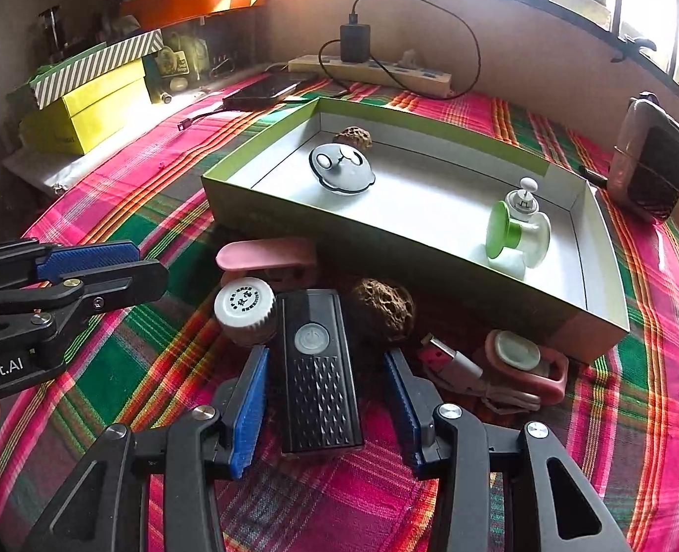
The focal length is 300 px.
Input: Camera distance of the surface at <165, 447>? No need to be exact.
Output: 62 mm
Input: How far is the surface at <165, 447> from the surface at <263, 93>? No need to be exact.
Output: 366 mm
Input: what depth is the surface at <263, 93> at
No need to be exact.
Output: 310 mm
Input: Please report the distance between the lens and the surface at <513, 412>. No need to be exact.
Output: 107 mm
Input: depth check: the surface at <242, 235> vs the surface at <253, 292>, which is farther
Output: the surface at <242, 235>
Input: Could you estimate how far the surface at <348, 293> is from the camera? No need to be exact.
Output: 126 mm
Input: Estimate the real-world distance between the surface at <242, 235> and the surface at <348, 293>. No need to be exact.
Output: 83 mm
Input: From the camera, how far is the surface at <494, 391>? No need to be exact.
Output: 106 mm
